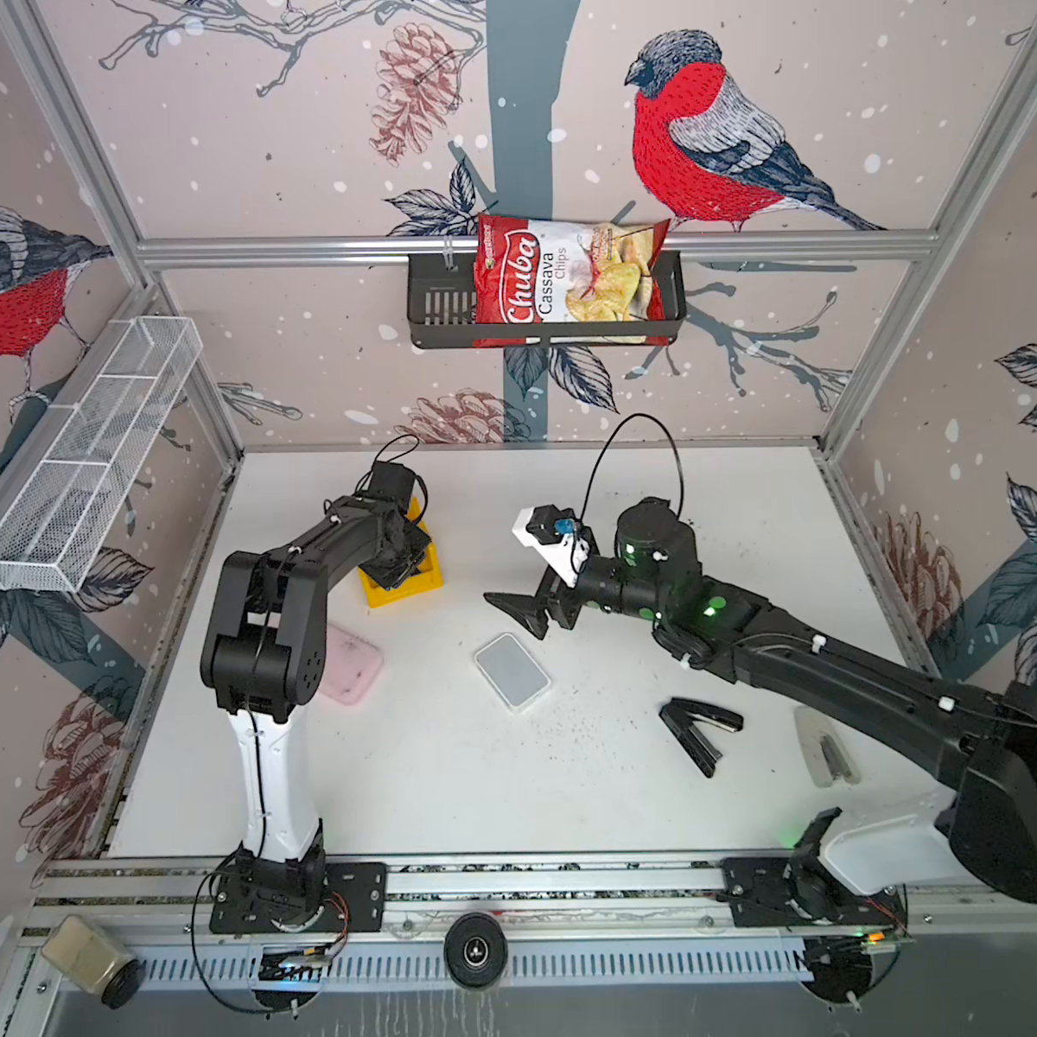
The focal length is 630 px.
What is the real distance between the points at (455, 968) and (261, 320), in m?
0.957
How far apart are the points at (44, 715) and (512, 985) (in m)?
0.650
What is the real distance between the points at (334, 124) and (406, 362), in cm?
39.3
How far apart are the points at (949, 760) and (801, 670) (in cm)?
11.1
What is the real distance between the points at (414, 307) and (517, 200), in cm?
21.9
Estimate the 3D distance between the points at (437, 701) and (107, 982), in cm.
46.4
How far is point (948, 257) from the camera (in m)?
0.946
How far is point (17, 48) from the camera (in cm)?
73.2
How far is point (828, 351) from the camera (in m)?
1.105
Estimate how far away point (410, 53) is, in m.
0.788
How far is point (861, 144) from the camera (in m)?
0.859
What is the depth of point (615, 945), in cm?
72.7
